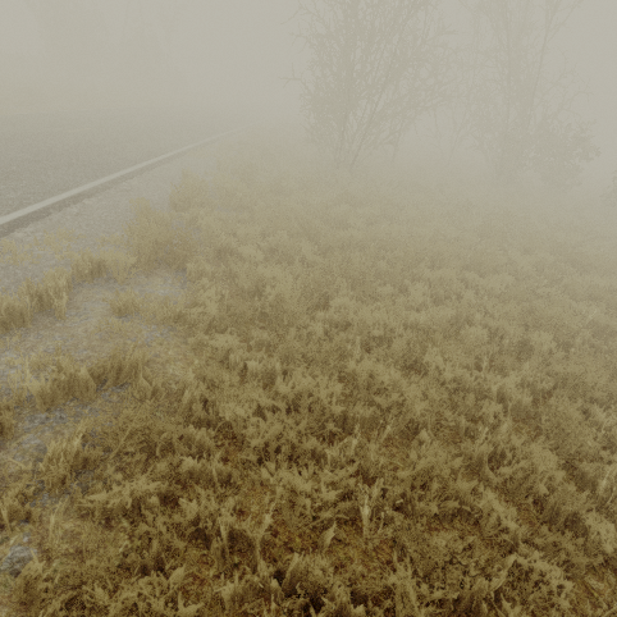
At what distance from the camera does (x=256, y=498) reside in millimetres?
3685

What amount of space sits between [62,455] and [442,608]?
3.16m

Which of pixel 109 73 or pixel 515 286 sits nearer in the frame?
pixel 515 286

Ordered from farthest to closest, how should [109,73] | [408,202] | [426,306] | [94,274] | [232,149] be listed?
[109,73] > [232,149] > [408,202] > [426,306] > [94,274]

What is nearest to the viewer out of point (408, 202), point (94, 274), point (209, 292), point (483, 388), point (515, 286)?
point (483, 388)

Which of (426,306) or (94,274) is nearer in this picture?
(94,274)

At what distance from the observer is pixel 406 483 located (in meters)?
3.58

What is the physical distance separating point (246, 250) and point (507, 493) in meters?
5.65

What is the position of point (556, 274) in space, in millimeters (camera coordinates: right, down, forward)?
(5858, -803, 9264)

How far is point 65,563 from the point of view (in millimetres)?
3006

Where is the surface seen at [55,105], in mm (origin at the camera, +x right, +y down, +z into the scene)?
(-13672, -11054, 23426)

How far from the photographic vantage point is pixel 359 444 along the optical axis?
3954 millimetres

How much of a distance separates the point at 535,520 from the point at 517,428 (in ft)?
4.38

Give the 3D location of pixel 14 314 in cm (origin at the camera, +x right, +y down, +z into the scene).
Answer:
(-344, 7, 509)

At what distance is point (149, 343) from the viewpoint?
5.29 metres

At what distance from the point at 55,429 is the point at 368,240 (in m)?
7.12

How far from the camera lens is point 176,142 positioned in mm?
17537

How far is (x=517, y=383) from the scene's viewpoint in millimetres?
5118

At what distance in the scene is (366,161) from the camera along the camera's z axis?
71.7 feet

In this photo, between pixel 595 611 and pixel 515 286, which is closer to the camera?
pixel 595 611

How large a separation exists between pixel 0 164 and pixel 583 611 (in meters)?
13.3

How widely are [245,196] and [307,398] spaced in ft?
27.2

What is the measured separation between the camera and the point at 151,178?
12392mm
